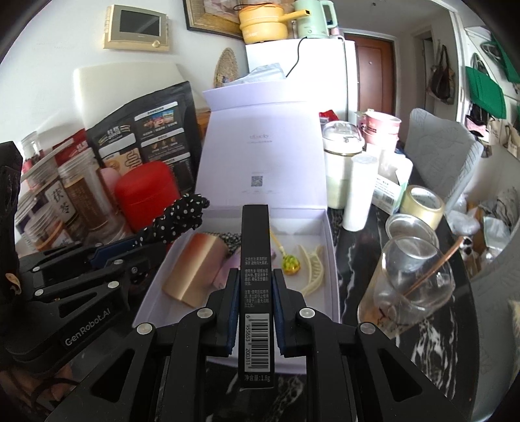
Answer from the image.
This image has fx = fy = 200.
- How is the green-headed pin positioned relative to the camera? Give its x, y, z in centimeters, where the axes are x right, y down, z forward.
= (4.7, 5.8, 26.3)
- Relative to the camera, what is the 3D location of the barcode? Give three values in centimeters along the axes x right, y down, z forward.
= (0.1, 6.1, 8.8)
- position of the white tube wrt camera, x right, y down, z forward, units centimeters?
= (15.9, -4.8, 28.1)
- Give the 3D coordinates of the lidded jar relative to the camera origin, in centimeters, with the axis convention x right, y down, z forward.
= (14.4, -11.1, 30.1)
